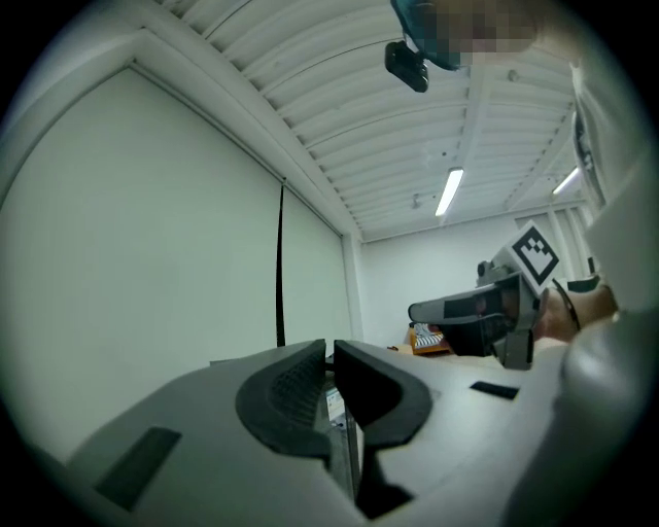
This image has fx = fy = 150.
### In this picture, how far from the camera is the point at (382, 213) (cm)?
Around 309.6 centimetres

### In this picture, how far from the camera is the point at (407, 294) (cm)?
Around 339.4 centimetres

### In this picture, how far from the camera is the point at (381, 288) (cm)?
Around 365.4 centimetres

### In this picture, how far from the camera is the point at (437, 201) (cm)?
Around 266.1 centimetres

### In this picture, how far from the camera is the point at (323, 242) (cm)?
Around 234.9 centimetres

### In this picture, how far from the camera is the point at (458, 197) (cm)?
Around 248.4 centimetres

